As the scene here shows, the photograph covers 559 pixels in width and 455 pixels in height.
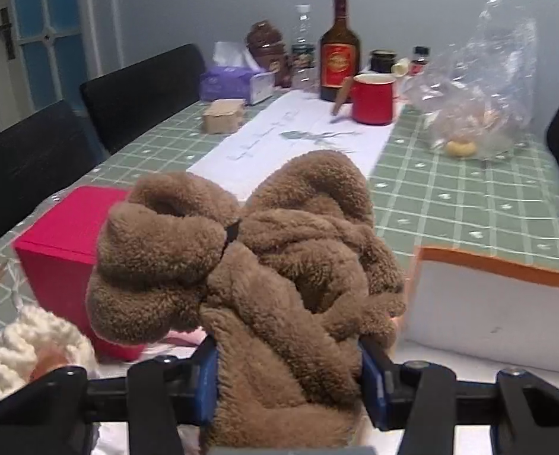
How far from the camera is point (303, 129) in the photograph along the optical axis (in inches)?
34.10

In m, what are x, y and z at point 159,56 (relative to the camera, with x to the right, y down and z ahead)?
(-0.296, -0.419, 1.011)

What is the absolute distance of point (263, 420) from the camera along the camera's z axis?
106 mm

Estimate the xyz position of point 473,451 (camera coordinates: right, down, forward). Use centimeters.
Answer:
(15.1, 17.5, 29.4)

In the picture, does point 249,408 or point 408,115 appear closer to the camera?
point 249,408

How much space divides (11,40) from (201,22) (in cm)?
108.2

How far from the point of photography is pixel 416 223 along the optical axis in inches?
22.63

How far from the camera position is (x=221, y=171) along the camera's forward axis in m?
0.719

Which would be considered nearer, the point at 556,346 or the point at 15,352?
the point at 15,352

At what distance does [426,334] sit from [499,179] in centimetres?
41.6

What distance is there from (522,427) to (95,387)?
84mm

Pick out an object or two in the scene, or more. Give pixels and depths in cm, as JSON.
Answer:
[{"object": "orange box", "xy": [545, 312], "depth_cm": 31.7}, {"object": "limp brown plush", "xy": [253, 265], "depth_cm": 13.2}]

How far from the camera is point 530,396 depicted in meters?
0.076

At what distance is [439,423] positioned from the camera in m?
0.069

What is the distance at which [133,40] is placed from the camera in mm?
1314

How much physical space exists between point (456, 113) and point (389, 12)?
0.443 meters

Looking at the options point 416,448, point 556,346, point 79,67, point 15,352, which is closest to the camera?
point 416,448

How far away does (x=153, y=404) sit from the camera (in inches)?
3.03
